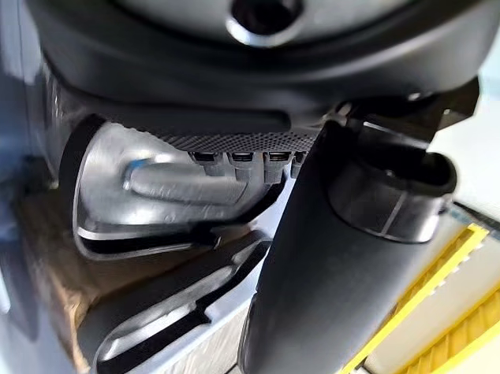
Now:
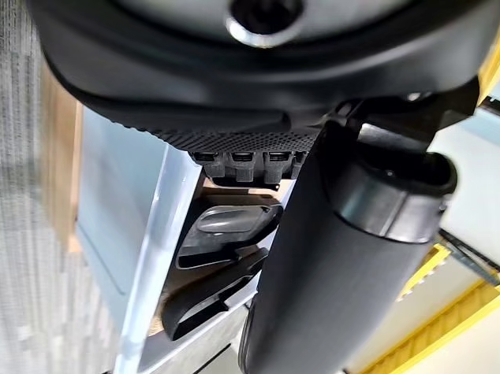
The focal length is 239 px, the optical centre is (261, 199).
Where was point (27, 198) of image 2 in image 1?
out of view
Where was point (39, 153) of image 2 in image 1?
out of view
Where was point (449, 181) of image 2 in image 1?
on the gripper
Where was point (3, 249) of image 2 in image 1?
out of view
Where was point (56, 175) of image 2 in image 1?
out of view
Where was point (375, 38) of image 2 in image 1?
on the gripper
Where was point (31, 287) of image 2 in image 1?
out of view
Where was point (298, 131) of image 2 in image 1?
on the gripper
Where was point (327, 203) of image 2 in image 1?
on the gripper
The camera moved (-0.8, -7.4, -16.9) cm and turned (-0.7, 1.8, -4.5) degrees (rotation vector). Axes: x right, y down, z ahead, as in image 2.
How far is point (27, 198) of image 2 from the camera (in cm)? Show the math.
Same point in image 1: out of view, so can't triangulate
Depth by eye ≈ 53.4 cm
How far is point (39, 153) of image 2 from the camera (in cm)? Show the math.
Same point in image 1: out of view, so can't triangulate
Depth by eye ≈ 49.7 cm
